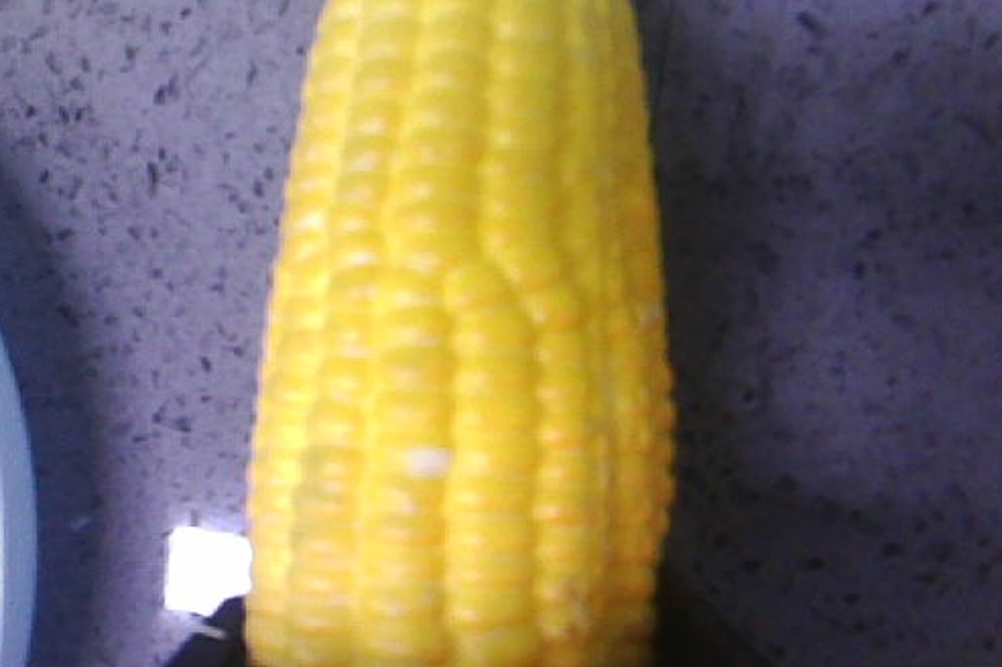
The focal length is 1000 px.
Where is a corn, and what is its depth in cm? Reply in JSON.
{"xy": [460, 460], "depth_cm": 9.4}
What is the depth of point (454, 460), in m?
0.094
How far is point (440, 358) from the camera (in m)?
0.098
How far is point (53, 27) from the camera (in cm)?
16.4
